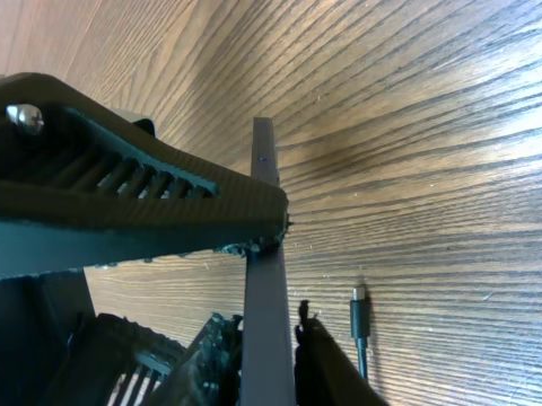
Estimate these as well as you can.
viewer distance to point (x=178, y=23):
281mm.
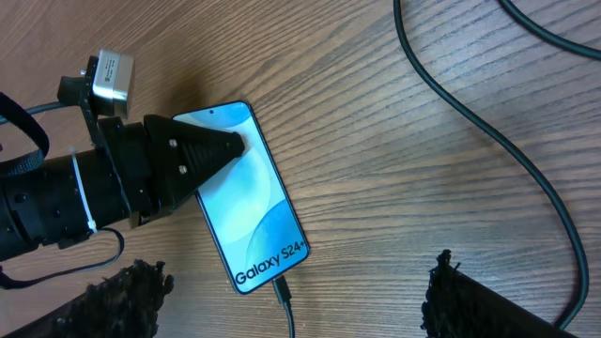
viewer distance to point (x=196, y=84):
319mm.
